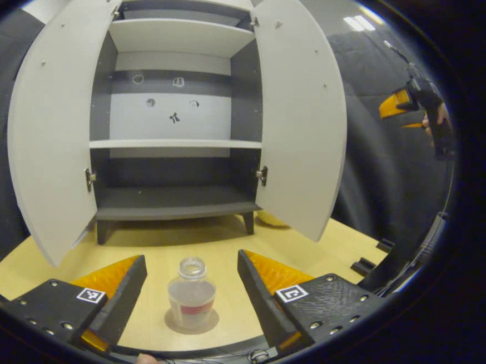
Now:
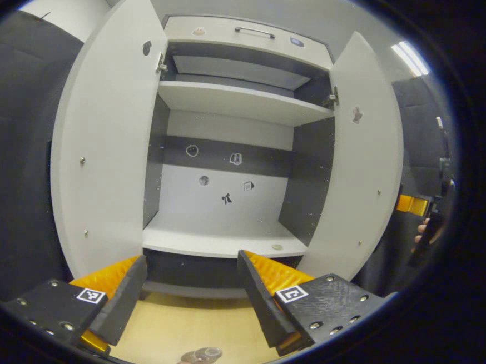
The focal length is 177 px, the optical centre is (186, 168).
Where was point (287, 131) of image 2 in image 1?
[224, 61]
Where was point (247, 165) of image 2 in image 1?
[190, 87]
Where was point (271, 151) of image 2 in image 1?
[211, 76]
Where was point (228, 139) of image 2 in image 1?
[170, 68]
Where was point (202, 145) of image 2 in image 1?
[147, 74]
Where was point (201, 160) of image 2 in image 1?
[146, 86]
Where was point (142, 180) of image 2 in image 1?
[93, 78]
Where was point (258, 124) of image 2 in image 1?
[196, 56]
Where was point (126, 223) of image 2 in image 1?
[77, 101]
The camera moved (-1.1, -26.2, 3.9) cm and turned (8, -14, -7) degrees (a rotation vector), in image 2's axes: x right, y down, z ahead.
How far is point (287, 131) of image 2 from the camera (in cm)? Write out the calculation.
In image 1: (224, 61)
Lens distortion: too large to triangulate
Depth by eye: about 63.0 cm
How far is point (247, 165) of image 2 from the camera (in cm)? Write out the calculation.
In image 1: (190, 87)
Lens distortion: too large to triangulate
Depth by eye: about 66.2 cm
